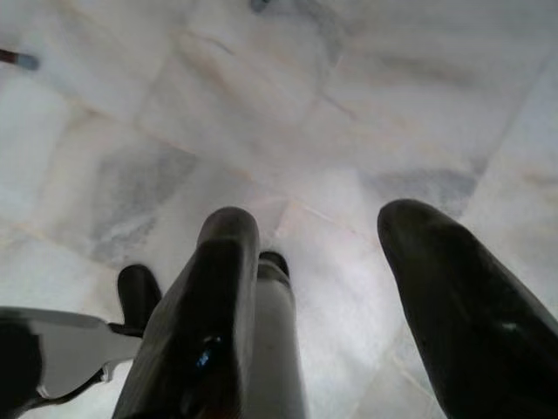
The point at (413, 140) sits sixty-three centimetres from the camera.
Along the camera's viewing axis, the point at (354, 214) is sixty-three centimetres out.
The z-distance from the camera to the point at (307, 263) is sixty-three centimetres.
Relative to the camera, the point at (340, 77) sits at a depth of sixty-three centimetres.
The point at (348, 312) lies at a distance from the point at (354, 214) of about seventeen centimetres.
